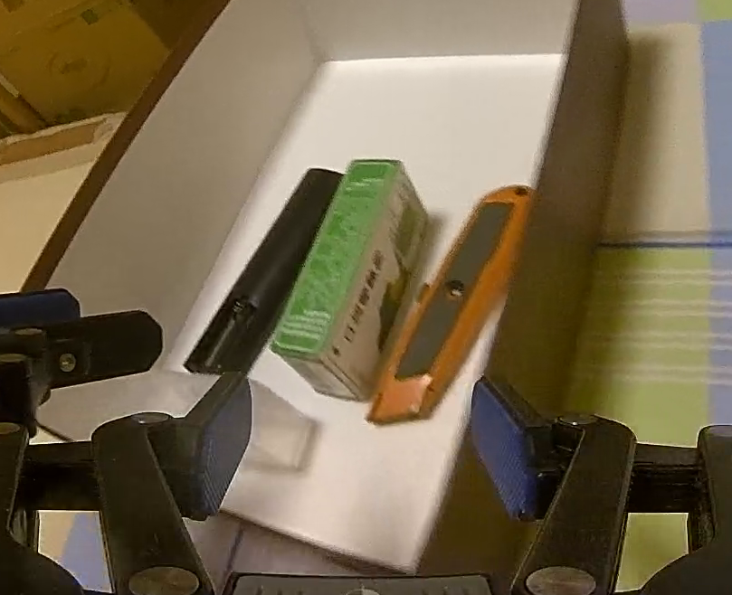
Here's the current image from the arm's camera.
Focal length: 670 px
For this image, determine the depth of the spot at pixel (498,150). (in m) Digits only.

0.401

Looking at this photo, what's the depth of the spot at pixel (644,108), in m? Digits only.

0.375

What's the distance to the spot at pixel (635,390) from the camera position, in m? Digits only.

0.299

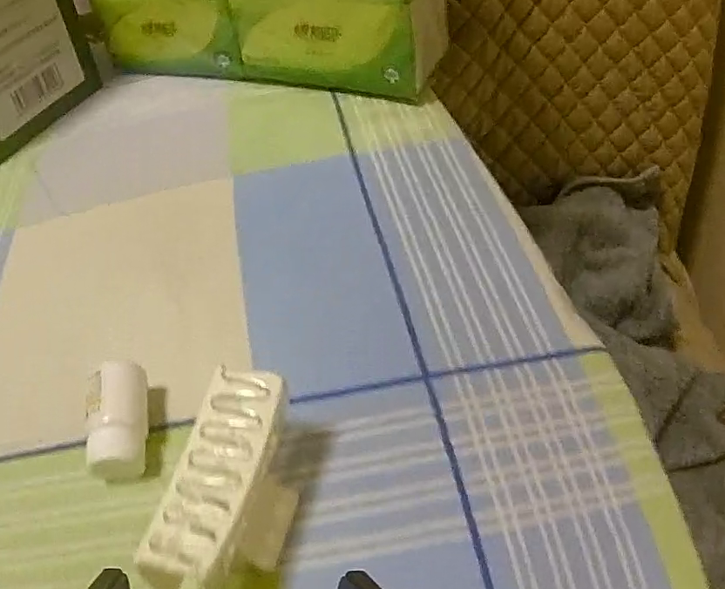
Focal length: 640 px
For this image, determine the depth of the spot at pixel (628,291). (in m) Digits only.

0.662

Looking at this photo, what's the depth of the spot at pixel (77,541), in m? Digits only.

0.238

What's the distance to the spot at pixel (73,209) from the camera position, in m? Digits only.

0.392

